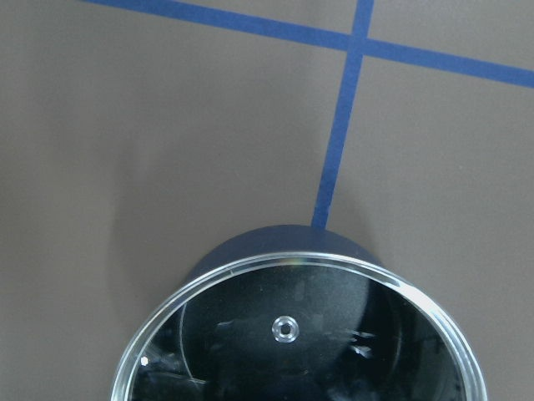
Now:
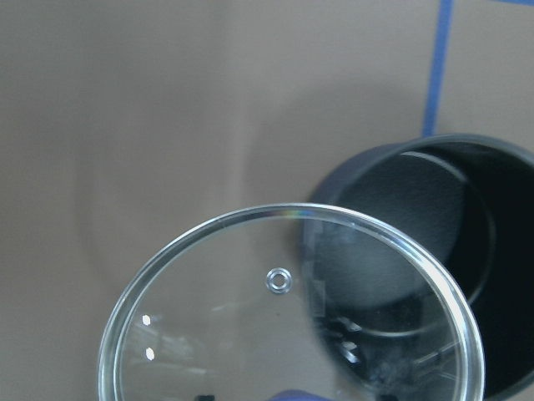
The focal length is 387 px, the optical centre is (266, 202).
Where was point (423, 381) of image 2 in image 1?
out of view
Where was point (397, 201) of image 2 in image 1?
[280, 290]
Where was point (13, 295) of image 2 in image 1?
out of view
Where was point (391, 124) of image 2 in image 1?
[281, 199]
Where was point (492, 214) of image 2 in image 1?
[389, 315]
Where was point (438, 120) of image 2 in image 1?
[336, 199]
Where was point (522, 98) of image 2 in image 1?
[438, 180]
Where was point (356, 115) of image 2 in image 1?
[240, 187]
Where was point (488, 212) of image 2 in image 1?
[385, 312]
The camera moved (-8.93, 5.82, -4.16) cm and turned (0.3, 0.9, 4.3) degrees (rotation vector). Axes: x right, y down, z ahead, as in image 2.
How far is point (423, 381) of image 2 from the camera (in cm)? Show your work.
Same point in image 1: out of view, so can't triangulate
Depth by eye ≈ 20.3 cm
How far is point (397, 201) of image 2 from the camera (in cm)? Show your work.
Same point in image 1: (280, 290)
Lens distortion: small
Corrected for the turn = (280, 290) rotated by (-0.3, -0.9, -4.3) degrees = (281, 291)
Disparity in x = 281 - 397 = -116 px
Pixels from centre = 281 - 266 = 15 px
Depth = (focal length × move right - pixels from centre × move ahead) / disparity = (387 × (-8.93) - 15 × (-4.16)) / (-116) = (-3455.91 - (-62.4)) / (-116) = -3393.51 / (-116) = 29.3 cm
